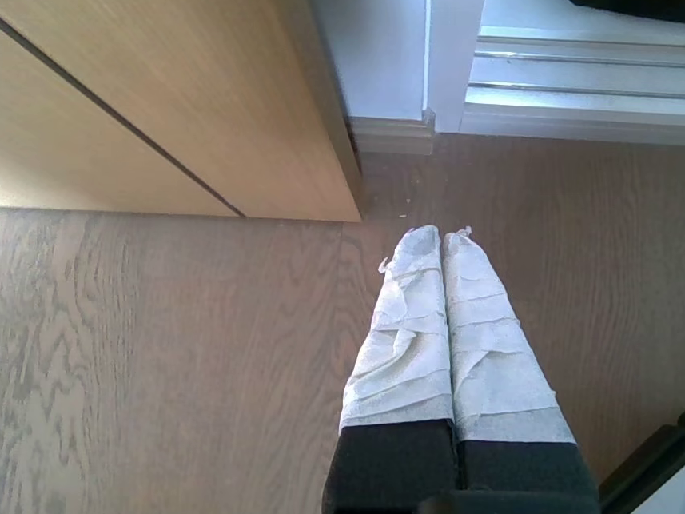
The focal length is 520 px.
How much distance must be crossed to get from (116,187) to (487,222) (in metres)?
0.46

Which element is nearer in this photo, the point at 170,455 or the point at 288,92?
the point at 288,92

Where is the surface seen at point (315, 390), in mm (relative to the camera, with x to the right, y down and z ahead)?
(-34, 174, 682)

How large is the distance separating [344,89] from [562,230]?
34.2 centimetres

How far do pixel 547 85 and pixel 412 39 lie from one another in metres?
0.25

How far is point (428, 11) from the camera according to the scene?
1.534 feet

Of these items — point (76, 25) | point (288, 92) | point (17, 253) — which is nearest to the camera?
point (76, 25)

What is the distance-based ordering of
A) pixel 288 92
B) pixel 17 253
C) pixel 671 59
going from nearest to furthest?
pixel 288 92 < pixel 671 59 < pixel 17 253

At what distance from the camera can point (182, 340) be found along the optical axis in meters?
0.71

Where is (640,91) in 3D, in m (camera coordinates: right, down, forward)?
(0.376, -0.209, 0.630)

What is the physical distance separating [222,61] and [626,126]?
562 millimetres

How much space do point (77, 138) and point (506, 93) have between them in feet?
1.59

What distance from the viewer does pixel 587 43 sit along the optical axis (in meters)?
0.65

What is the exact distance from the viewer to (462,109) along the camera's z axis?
2.178ft

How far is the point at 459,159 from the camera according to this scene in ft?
2.36

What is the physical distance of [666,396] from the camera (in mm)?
628

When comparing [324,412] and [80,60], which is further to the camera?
[324,412]

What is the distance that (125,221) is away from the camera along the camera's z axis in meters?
0.75

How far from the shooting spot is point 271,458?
672 mm

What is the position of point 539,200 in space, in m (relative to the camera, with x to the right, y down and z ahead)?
(0.270, -0.078, 0.694)

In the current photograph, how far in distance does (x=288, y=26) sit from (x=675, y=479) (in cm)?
42.4

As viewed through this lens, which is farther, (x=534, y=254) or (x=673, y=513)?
(x=534, y=254)

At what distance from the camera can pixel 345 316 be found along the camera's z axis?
2.281 ft
